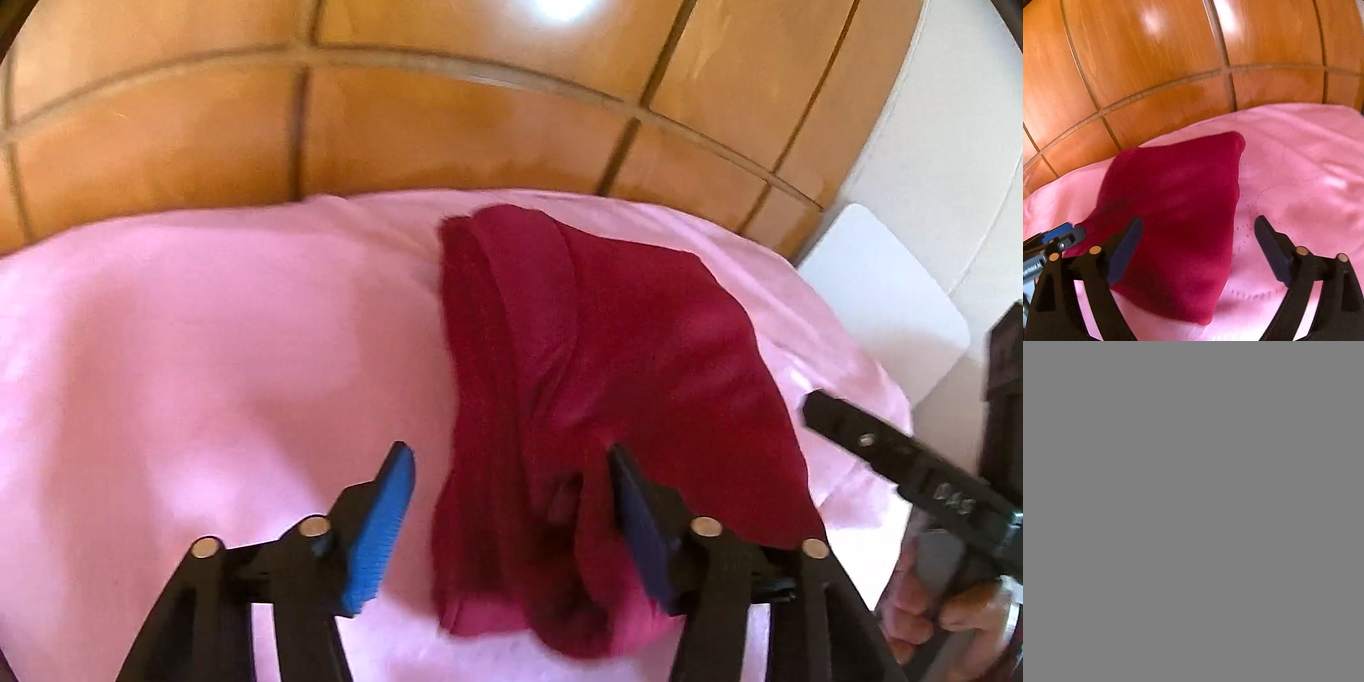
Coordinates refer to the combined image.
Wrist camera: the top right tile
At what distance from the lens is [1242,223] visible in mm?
191

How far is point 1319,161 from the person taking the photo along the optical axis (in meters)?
0.22

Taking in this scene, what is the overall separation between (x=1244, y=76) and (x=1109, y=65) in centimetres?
36.7

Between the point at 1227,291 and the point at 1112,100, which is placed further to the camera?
the point at 1112,100

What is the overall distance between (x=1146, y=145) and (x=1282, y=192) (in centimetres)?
33.9

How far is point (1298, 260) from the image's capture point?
0.06 metres

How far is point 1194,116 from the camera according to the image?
46.6 cm

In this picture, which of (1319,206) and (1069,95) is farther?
(1069,95)

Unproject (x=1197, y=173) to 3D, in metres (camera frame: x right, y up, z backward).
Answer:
(0.004, -0.004, -0.189)

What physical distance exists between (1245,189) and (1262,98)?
346 millimetres

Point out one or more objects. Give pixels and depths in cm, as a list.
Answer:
- pink cloth (1316,183): 19.5 cm

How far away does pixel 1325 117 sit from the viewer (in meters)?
0.32

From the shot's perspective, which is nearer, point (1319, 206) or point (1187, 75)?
point (1319, 206)

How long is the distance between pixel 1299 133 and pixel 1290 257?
0.32m

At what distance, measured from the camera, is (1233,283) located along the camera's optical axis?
0.14m

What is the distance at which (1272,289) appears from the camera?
11.9cm

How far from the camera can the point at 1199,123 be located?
42.2cm

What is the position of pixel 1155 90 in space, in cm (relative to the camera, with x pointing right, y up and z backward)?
(-10.3, 21.9, -39.6)
